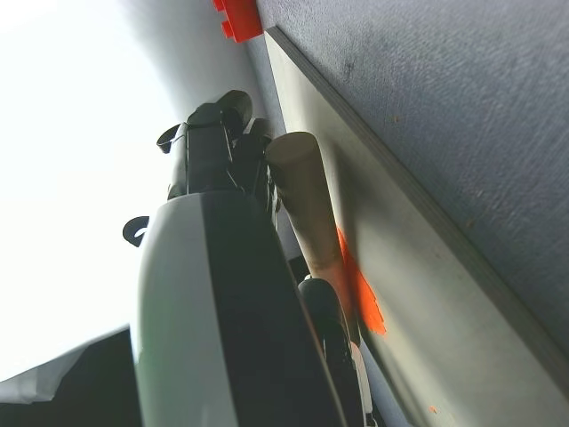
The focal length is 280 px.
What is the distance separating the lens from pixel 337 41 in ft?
0.340

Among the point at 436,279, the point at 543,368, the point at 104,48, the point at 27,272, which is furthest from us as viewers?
the point at 27,272

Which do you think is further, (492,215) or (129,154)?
(129,154)

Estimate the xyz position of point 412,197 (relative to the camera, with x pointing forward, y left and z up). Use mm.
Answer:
(92, -38, 13)

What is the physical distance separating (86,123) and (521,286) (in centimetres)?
37.0

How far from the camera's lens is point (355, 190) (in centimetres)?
13.5

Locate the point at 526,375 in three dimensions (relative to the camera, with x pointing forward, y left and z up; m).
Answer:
(0.071, -0.062, -0.037)

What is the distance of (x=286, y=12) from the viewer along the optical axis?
0.446 ft

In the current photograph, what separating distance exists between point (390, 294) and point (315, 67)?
0.397ft

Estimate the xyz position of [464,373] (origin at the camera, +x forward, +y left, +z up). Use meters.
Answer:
(0.106, -0.066, -0.053)

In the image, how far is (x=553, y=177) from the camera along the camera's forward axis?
0.050m

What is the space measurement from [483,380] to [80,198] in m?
0.424

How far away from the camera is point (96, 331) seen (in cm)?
54.7

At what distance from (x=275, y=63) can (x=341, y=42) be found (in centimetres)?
8.3

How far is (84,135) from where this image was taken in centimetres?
29.0

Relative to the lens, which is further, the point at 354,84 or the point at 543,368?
the point at 354,84

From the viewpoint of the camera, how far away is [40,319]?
470 millimetres

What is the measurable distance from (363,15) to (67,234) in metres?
0.443

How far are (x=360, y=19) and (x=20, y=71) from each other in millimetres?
320

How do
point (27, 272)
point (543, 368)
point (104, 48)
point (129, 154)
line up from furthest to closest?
point (27, 272)
point (129, 154)
point (104, 48)
point (543, 368)

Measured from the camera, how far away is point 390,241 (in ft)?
0.400

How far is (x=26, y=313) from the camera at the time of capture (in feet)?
1.476

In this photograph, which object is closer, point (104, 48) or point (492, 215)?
point (492, 215)
